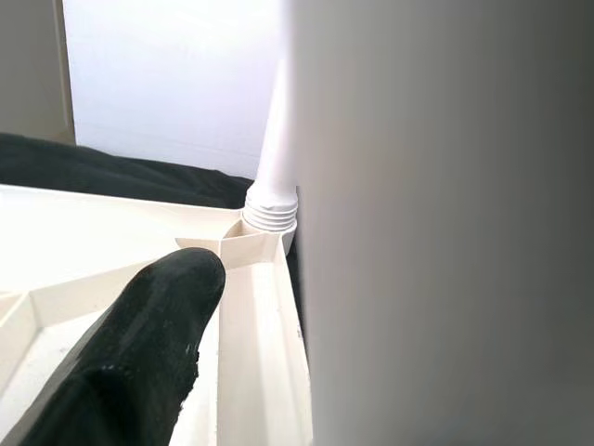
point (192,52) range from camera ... 0.42 m
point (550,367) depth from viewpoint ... 0.07 m
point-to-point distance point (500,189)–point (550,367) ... 0.03 m
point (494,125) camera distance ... 0.07 m
